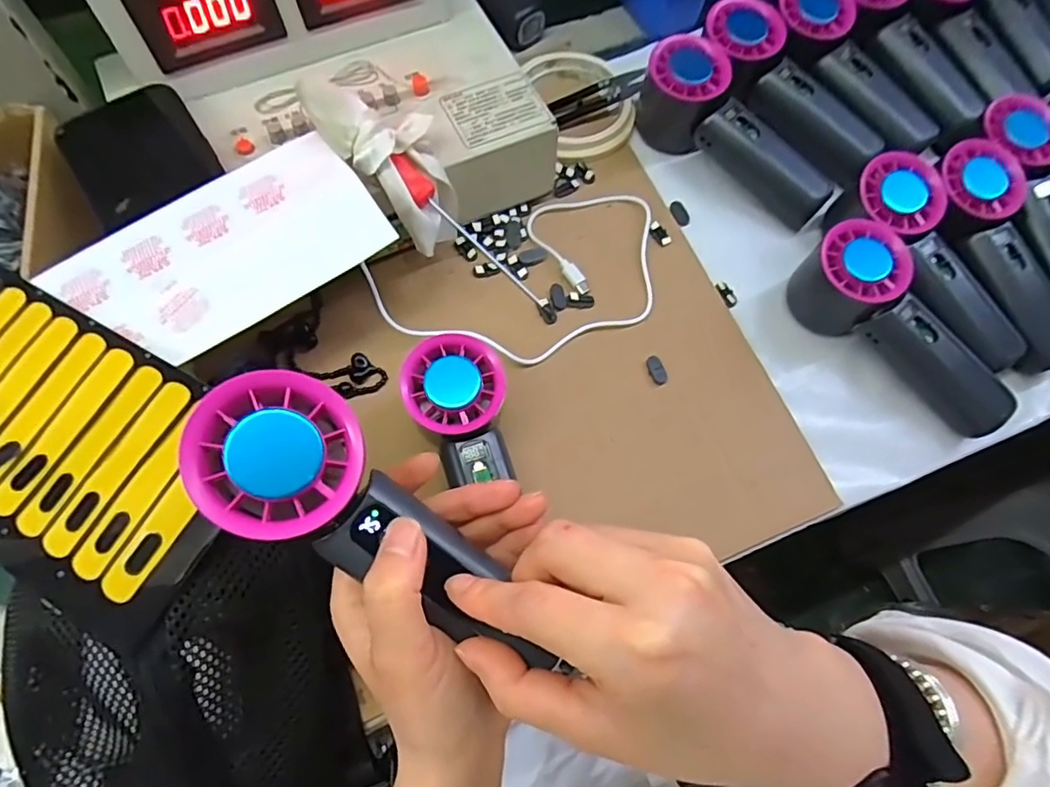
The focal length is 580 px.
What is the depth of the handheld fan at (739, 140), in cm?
41.4
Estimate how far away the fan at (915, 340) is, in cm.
37.1
